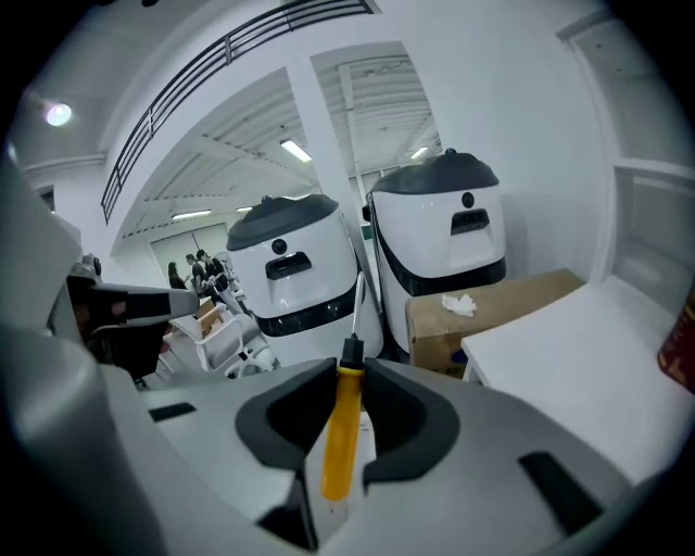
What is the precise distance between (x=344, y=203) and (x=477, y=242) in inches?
37.53

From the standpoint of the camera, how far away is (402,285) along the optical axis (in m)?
0.647

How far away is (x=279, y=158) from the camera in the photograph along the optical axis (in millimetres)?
2922

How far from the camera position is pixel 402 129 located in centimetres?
288.8

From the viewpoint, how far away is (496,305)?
32.4 centimetres

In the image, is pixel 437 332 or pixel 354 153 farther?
pixel 354 153

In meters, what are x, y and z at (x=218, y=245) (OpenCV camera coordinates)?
(-5.122, -1.197, 5.295)

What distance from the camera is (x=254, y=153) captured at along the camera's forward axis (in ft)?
7.694

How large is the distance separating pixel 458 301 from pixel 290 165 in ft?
15.031

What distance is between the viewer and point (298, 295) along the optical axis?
0.609 metres

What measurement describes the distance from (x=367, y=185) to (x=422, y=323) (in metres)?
6.403

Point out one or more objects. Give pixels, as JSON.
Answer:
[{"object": "screwdriver", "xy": [340, 433]}]

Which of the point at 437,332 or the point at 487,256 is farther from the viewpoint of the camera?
the point at 487,256

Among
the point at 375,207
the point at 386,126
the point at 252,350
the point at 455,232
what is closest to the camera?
the point at 455,232

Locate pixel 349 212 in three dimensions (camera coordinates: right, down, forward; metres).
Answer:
(-0.017, -0.496, 1.210)

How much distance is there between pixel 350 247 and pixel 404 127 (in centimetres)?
400.4

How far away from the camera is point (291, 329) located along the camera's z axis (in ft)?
2.098

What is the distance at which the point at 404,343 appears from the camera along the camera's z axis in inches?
30.58
